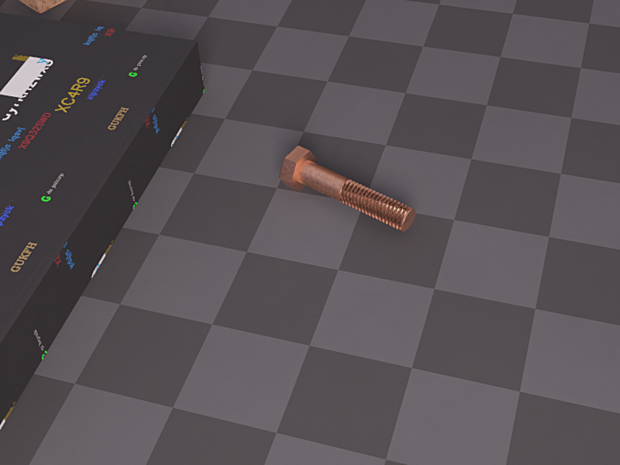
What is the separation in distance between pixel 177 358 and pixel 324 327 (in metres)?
0.042

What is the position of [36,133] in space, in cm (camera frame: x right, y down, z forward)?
(-8.7, -3.1, 30.5)

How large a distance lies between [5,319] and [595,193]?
183mm

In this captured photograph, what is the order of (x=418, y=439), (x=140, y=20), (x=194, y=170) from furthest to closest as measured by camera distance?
(x=140, y=20), (x=194, y=170), (x=418, y=439)

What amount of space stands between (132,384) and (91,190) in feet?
0.198

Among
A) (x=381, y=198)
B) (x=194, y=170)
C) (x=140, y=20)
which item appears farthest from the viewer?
(x=140, y=20)

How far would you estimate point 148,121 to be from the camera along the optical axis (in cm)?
31.0

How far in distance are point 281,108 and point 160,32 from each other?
2.78 inches

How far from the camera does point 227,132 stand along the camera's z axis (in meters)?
0.337

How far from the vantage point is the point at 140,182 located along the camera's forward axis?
12.31 inches

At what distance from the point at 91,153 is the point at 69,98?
0.100 ft

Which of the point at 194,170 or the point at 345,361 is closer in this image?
the point at 345,361

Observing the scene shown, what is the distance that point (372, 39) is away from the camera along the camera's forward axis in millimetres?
371

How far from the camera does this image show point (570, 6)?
0.380m

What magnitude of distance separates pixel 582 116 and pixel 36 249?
0.188 metres

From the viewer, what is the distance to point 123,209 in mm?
304

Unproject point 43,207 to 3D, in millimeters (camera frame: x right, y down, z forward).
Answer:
(-78, -7, 281)

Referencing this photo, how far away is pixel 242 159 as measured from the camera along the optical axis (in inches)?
12.86

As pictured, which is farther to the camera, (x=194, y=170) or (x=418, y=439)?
(x=194, y=170)

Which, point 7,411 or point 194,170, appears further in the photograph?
point 194,170

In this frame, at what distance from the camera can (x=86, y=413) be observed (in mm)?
259

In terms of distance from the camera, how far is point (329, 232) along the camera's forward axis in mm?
301

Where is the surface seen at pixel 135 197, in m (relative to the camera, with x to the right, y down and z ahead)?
(-0.056, -0.011, 0.311)
